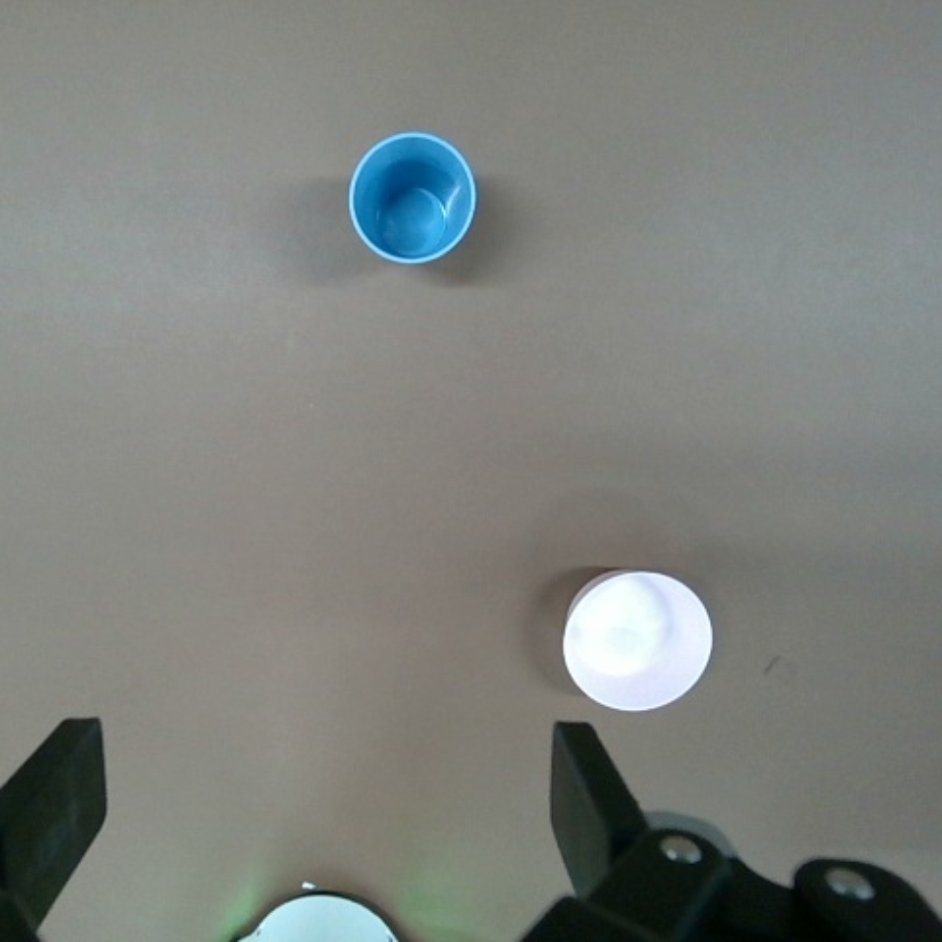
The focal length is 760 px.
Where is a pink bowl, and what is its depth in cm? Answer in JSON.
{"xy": [638, 638], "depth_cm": 63.6}
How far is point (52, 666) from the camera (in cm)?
67.6
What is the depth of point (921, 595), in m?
0.630
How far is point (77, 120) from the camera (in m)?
0.595
